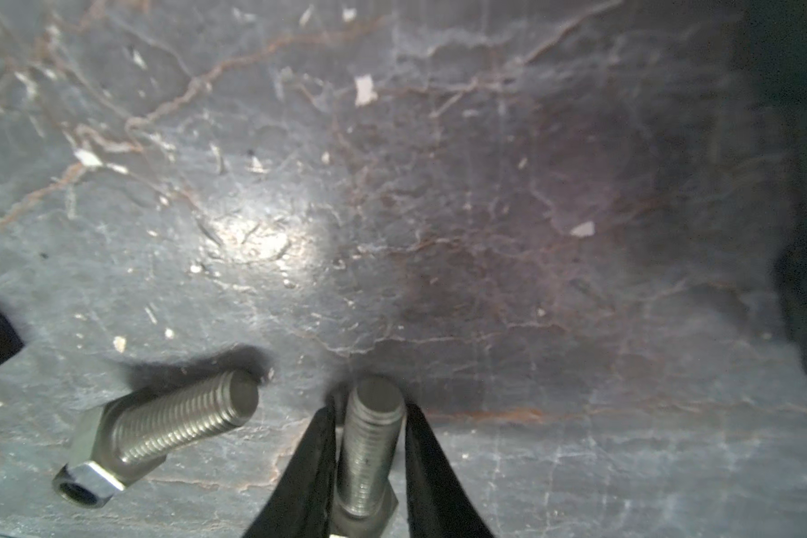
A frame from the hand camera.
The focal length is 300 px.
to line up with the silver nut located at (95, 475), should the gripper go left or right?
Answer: Left.
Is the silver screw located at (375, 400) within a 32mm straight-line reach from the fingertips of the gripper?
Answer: Yes.
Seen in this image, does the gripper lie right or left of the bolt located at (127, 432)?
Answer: Right.
